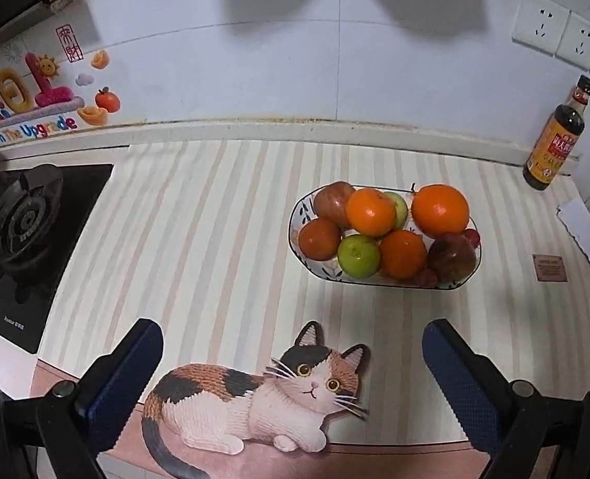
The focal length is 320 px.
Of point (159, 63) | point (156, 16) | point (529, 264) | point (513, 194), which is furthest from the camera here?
point (513, 194)

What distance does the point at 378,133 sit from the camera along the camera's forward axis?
520 millimetres

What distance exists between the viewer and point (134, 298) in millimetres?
413

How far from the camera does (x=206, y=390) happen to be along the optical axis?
1.140 ft

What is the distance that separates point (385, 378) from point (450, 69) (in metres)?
0.450

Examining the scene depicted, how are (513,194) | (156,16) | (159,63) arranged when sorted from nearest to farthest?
(156,16)
(159,63)
(513,194)

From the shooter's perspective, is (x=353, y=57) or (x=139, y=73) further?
(x=139, y=73)

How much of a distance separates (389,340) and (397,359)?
0.087 feet

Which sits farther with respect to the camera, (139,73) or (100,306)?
(139,73)

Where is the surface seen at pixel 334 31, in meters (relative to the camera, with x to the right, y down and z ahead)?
(0.058, -0.293, 0.376)

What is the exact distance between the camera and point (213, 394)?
34.5 centimetres

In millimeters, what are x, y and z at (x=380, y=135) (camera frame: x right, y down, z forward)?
(150, -182, 521)

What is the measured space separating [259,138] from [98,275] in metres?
0.369

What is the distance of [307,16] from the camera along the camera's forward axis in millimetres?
360

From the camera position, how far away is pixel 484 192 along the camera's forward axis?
0.482 meters

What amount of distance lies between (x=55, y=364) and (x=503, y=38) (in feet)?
2.731

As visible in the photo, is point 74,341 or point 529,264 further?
point 529,264

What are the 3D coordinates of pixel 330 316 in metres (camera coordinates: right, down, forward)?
(0.045, 0.098, 0.393)

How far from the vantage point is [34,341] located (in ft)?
1.214

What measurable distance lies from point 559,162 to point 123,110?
836 millimetres

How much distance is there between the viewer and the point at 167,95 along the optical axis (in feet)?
1.635

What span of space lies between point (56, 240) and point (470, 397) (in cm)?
63.5

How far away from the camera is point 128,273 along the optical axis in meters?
0.436
